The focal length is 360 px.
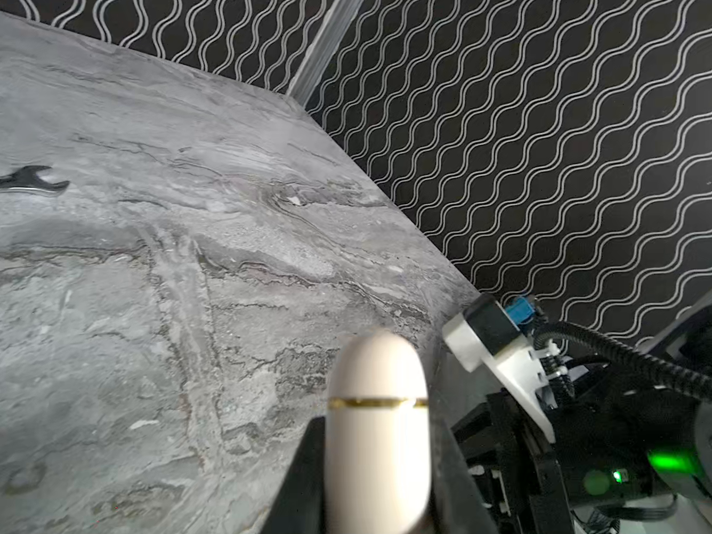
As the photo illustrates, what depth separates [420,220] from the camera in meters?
0.780

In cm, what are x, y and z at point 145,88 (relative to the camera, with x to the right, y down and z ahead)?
(-27.1, -21.8, 46.9)

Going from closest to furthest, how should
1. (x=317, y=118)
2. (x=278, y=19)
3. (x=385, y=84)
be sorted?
1. (x=278, y=19)
2. (x=385, y=84)
3. (x=317, y=118)

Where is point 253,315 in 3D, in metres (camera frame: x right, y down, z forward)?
(-0.089, 0.038, 0.329)

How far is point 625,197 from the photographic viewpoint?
22.56 inches

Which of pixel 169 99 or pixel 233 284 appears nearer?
pixel 233 284

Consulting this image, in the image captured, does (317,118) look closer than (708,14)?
No

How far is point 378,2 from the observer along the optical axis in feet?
2.434

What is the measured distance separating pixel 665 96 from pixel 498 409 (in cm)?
58.6

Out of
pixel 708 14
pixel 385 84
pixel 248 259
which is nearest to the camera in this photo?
pixel 248 259

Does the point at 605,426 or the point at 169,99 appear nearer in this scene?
the point at 605,426

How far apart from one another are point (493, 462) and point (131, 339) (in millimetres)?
252

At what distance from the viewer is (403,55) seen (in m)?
0.733

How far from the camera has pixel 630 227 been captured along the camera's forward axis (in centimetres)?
57.9

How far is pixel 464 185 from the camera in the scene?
0.713 metres

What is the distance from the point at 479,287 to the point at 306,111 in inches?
22.63

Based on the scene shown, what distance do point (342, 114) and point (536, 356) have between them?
0.729 m

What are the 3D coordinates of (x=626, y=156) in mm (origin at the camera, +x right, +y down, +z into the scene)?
(460, -175, 560)

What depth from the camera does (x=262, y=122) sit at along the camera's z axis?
0.623 meters

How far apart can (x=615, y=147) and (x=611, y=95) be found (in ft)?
0.272

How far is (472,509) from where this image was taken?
68 millimetres

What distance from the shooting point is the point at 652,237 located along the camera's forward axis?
0.566 meters

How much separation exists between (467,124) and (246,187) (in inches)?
18.26
